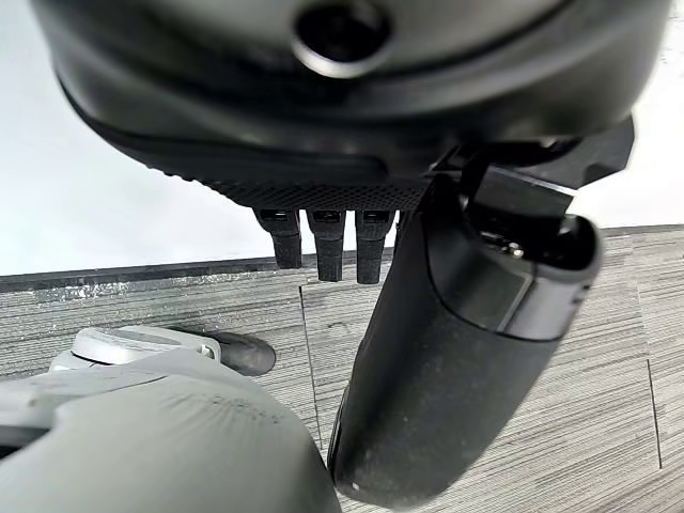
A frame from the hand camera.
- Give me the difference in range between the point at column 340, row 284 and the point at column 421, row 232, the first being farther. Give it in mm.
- 567 millimetres
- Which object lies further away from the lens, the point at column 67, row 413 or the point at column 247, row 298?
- The point at column 247, row 298
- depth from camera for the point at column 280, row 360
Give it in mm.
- 582 millimetres
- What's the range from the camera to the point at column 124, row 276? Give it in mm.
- 509 millimetres
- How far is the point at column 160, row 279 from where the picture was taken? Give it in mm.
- 526 millimetres
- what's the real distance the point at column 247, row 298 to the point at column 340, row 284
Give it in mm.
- 171 millimetres
